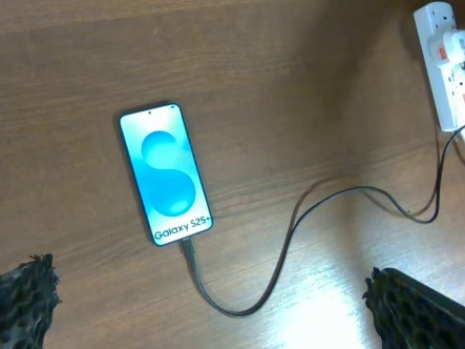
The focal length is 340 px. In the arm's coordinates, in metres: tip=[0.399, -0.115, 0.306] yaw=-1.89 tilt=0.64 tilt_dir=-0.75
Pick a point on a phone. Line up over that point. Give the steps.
Phone: at (167, 177)
Going straight down, the gripper lands at: (134, 221)
Offset right in the image ≈ 0.036 m
Offset up in the image ≈ 0.052 m
Image right, in the arm's axes = (cos(yaw), sin(yaw)) = (cos(-1.89), sin(-1.89)) = (-0.314, -0.949)
Image up, in the arm's axes = (-sin(yaw), cos(yaw)) = (0.949, -0.314)
Move = offset right * image right + offset up * image up = 0.036 * (-0.314, -0.949) + 0.052 * (0.949, -0.314) = (0.038, -0.050) m
Target = tip + move = (0.399, -0.115) + (0.038, -0.050) = (0.437, -0.165) m
Length of the move = sqrt(0.038^2 + (-0.050)^2) = 0.063 m
Already lined up (within 0.02 m)? 0.063 >= 0.02, so no
